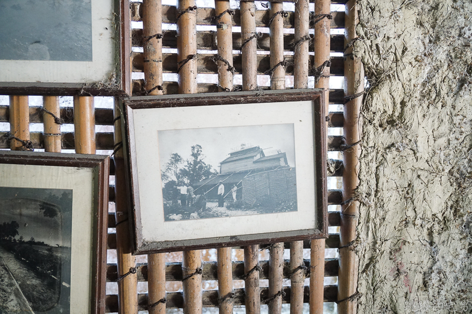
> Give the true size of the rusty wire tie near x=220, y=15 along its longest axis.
5.4 cm
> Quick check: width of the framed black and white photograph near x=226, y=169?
34.6 cm
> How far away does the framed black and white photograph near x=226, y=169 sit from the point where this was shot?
64.9 cm
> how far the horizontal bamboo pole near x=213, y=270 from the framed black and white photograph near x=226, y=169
21.3 cm
